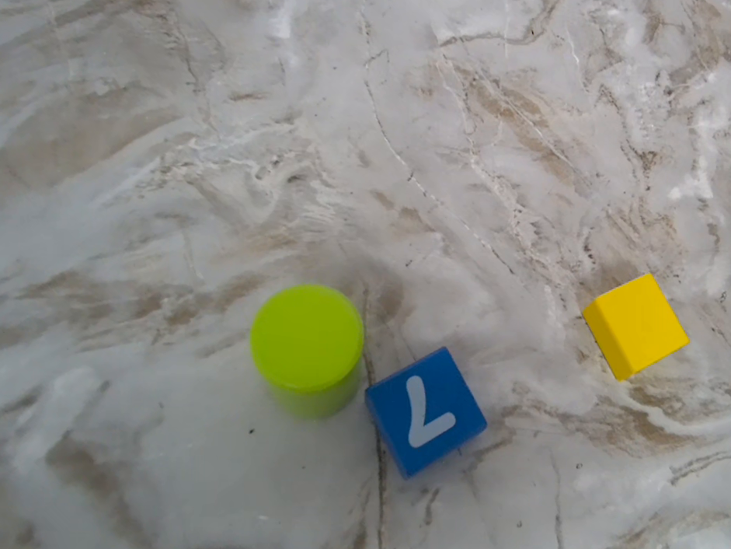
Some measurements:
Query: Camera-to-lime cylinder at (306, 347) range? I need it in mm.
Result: 154
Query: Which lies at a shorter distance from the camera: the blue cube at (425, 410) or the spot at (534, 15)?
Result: blue cube at (425, 410)
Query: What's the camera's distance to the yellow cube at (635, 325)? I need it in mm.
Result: 181
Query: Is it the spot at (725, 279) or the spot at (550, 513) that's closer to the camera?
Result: spot at (550, 513)
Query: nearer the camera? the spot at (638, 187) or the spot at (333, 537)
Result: spot at (333, 537)
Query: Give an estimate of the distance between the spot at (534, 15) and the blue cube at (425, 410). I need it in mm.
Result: 200
